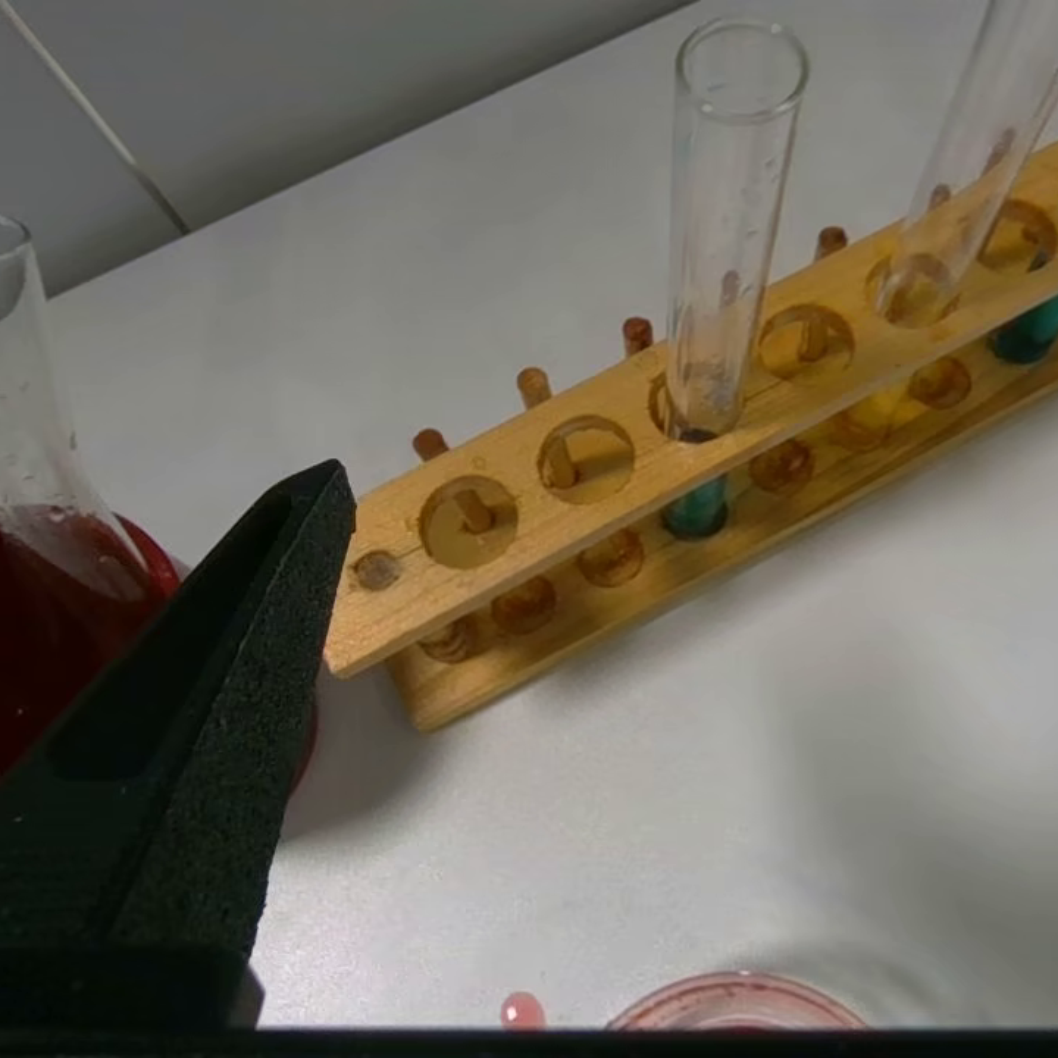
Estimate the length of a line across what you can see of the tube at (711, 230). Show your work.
Actual size ~ 1.7 cm
Edges: (670, 229), (774, 233)
Size in the image = sqrt((774 - 670)**2 + (233 - 229)**2) = 104 px
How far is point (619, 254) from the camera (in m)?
0.340
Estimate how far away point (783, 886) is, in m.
0.262
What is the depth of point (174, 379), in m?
0.335
